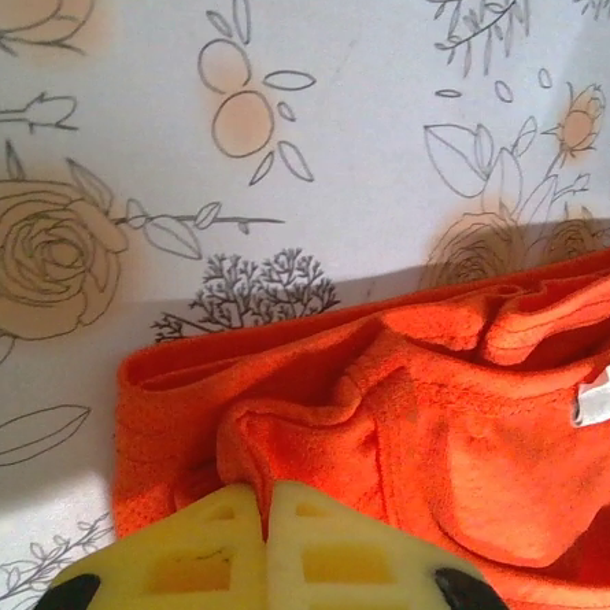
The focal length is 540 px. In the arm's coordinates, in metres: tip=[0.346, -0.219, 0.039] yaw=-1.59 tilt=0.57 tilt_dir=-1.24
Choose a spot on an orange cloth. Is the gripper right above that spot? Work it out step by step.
Orange cloth: at (294, 440)
Spot straight below the gripper: (227, 474)
Gap right in the picture ≈ 0.012 m
Gap up in the picture ≈ 0.006 m
Picture right, in the arm's axes = (cos(yaw), sin(yaw)) = (cos(-1.59), sin(-1.59)) = (-0.019, -1.000)
Picture up, in the arm's axes = (-sin(yaw), cos(yaw)) = (1.000, -0.019)
Move = gap right × picture right + gap up × picture up = 0.012 × (-0.019, -1.000) + 0.006 × (1.000, -0.019) = (0.006, -0.012) m
New position = tip + move = (0.346, -0.219) + (0.006, -0.012) = (0.352, -0.231) m
Distance to move = √(0.006² + (-0.012)²) = 0.013 m
Lined up (within 0.02 m)? 0.013 < 0.02, so yes
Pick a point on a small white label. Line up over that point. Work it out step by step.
Small white label: at (609, 394)
Spot straight below the gripper: (227, 474)
Gap right in the picture ≈ 0.110 m
Gap up in the picture ≈ -0.004 m
Picture right, in the arm's axes = (cos(yaw), sin(yaw)) = (cos(-1.59), sin(-1.59)) = (-0.019, -1.000)
Picture up, in the arm's axes = (-sin(yaw), cos(yaw)) = (1.000, -0.019)
Move = gap right × picture right + gap up × picture up = 0.110 × (-0.019, -1.000) + (-0.004) × (1.000, -0.019) = (-0.006, -0.110) m
New position = tip + move = (0.346, -0.219) + (-0.006, -0.110) = (0.340, -0.329) m
Distance to move = √((-0.006)² + (-0.110)²) = 0.110 m
Already lined up (within 0.02 m)? 0.110 ≥ 0.02, so no
